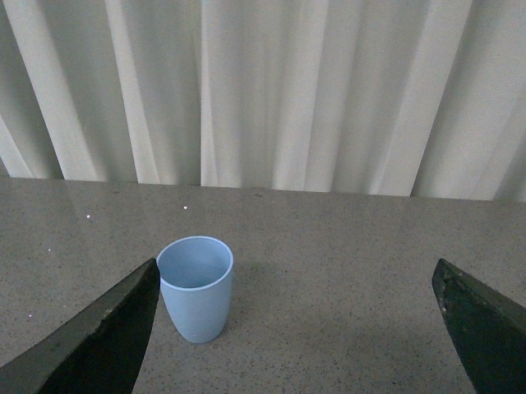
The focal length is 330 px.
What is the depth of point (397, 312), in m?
0.416
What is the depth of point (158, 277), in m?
0.099
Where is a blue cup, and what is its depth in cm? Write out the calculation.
Position in the image: (196, 264)
Endpoints: (195, 236), (195, 342)
Span in the image = 342 - 236 = 106 px
Real span ≈ 11.7 cm
Depth = focal length · real span / span in the image = 330 · 11.7 / 106 = 36.4 cm
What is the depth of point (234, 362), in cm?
35.3
